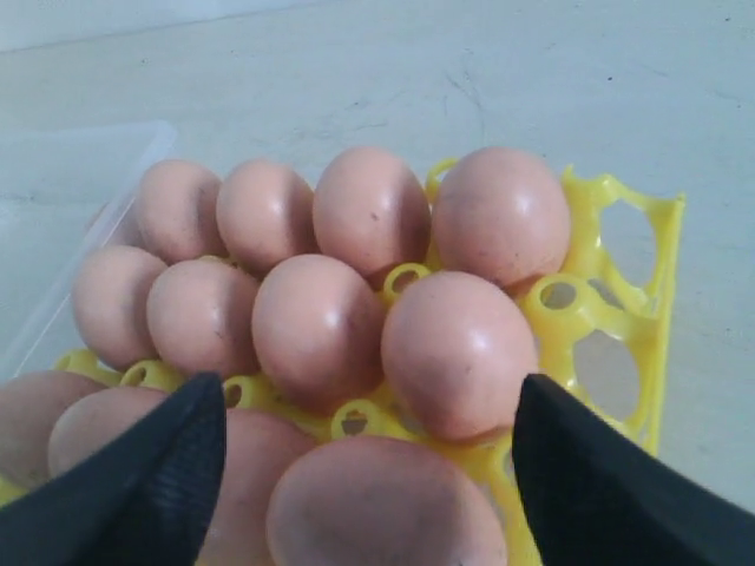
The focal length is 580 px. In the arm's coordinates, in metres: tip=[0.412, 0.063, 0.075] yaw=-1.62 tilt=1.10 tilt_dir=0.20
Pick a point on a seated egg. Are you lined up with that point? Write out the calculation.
Seated egg: pixel (389, 507)
Going straight down, the gripper lands at: (407, 446)
Error right in the picture ≈ -0.003 m
Error up in the picture ≈ -0.014 m
Picture right, in the arm's axes = (cos(yaw), sin(yaw)) = (cos(-1.62), sin(-1.62)) = (-0.049, -0.999)
Picture up, in the arm's axes = (-sin(yaw), cos(yaw)) = (0.999, -0.049)
Move = error right × picture right + error up × picture up = -0.003 × (-0.049, -0.999) + (-0.014) × (0.999, -0.049) = (-0.014, 0.004) m
New position = tip + move = (0.412, 0.063) + (-0.014, 0.004) = (0.398, 0.067) m
Distance to move = √((-0.014)² + 0.004²) = 0.015 m
Lined up (within 0.02 m)? 0.015 < 0.02, so yes
